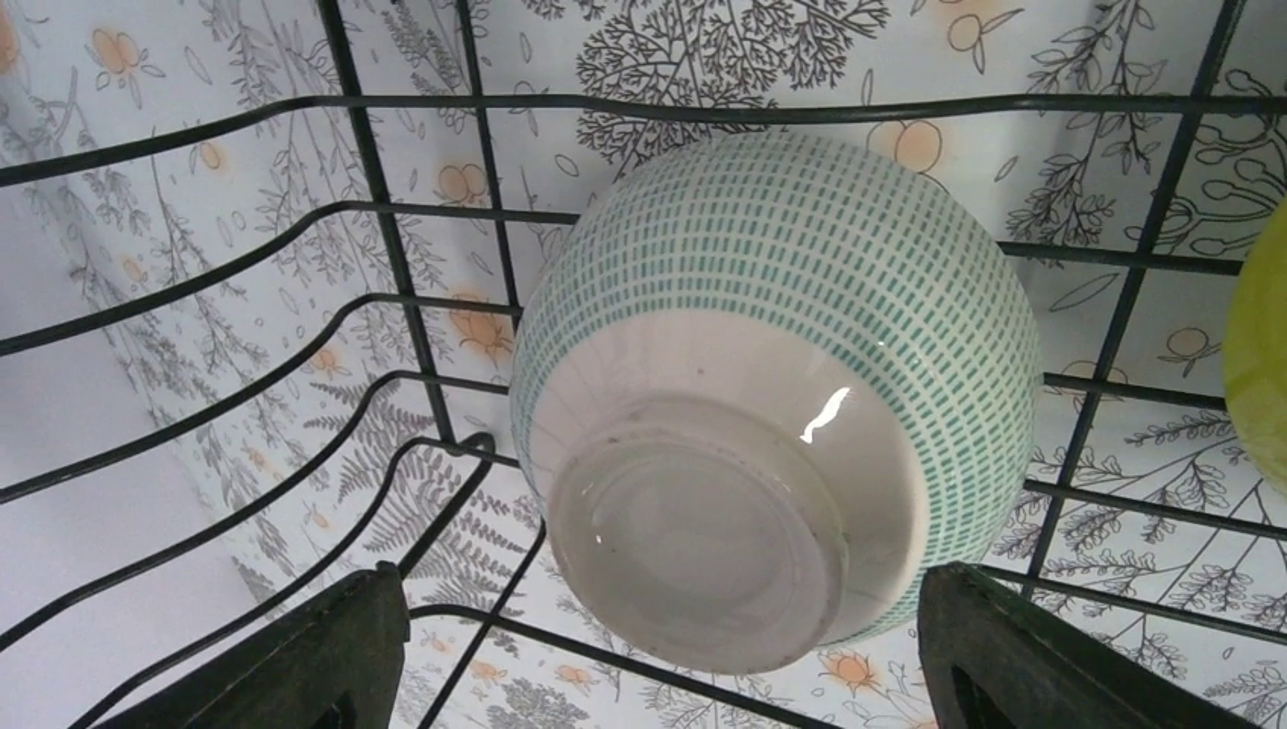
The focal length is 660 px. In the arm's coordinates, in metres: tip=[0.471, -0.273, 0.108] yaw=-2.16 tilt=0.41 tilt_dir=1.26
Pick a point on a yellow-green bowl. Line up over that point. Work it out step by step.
Yellow-green bowl: at (1257, 312)
Going straight down, the gripper lands at: (685, 547)
Error right in the image ≈ 0.075 m
Error up in the image ≈ 0.031 m
Image right, in the arm's axes = (cos(yaw), sin(yaw)) = (cos(-2.16), sin(-2.16)) = (-0.556, -0.831)
Image up, in the arm's axes = (-sin(yaw), cos(yaw)) = (0.831, -0.556)
Move = error right * image right + error up * image up = 0.075 * (-0.556, -0.831) + 0.031 * (0.831, -0.556) = (-0.016, -0.080) m
Target = tip + move = (0.471, -0.273) + (-0.016, -0.080) = (0.455, -0.353) m
Length of the move = sqrt((-0.016)^2 + (-0.080)^2) = 0.082 m
Lined up to begin with (within 0.02 m)? 0.082 >= 0.02, so no
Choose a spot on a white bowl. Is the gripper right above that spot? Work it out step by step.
White bowl: at (779, 375)
Going straight down, the gripper lands at: (685, 547)
Error right in the image ≈ 0.010 m
Error up in the image ≈ 0.027 m
Image right, in the arm's axes = (cos(yaw), sin(yaw)) = (cos(-2.16), sin(-2.16)) = (-0.556, -0.831)
Image up, in the arm's axes = (-sin(yaw), cos(yaw)) = (0.831, -0.556)
Move = error right * image right + error up * image up = 0.010 * (-0.556, -0.831) + 0.027 * (0.831, -0.556) = (0.017, -0.023) m
Target = tip + move = (0.471, -0.273) + (0.017, -0.023) = (0.488, -0.296) m
Length of the move = sqrt(0.017^2 + (-0.023)^2) = 0.029 m
Lined up (within 0.02 m)? 0.029 >= 0.02, so no
